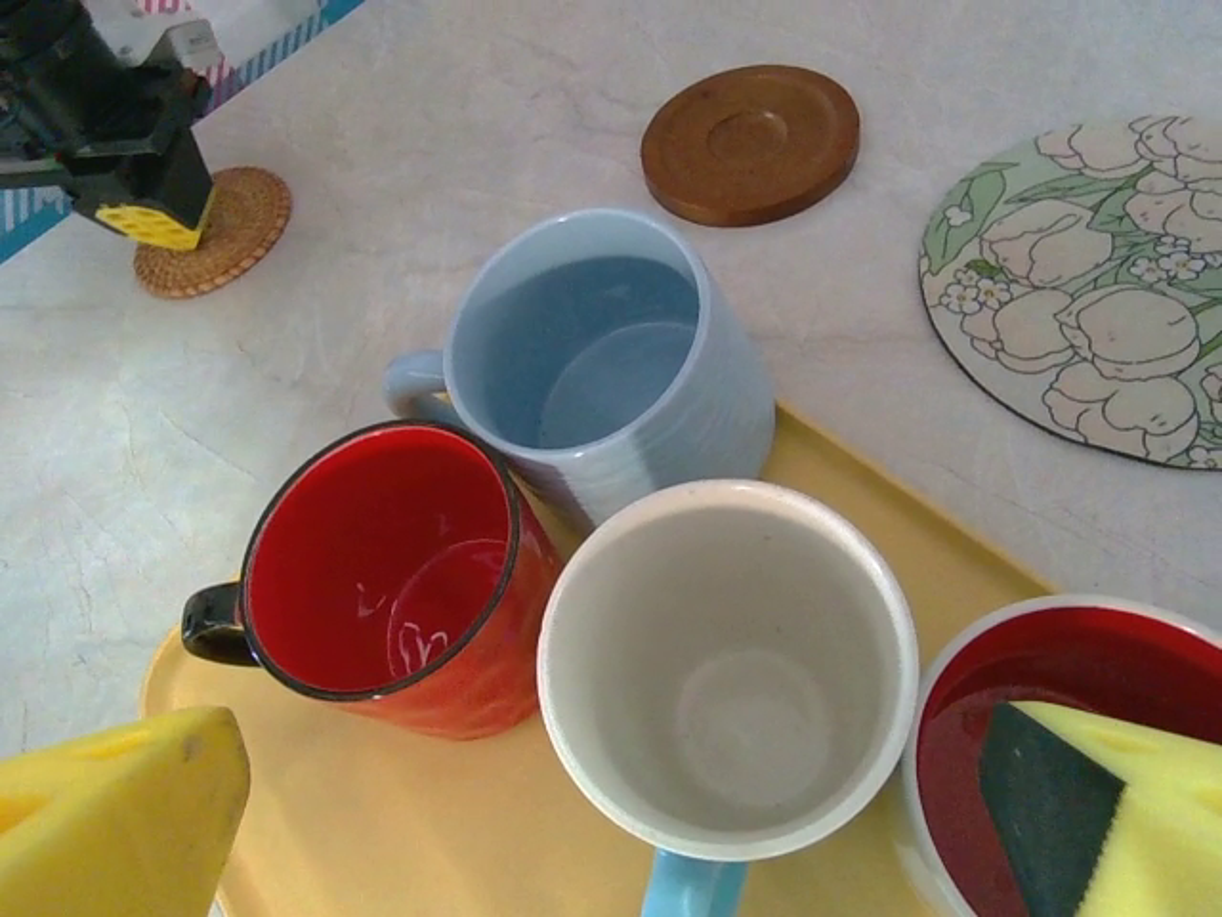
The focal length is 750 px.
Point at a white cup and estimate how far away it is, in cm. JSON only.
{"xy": [726, 660], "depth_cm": 25.6}
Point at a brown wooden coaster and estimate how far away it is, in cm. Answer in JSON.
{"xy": [749, 144], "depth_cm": 38.0}
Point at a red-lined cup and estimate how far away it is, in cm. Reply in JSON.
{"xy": [965, 736], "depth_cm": 22.6}
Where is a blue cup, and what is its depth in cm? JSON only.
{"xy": [592, 354], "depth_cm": 31.9}
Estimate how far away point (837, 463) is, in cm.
28.4
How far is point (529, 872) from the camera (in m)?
0.245
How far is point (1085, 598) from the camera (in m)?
0.170
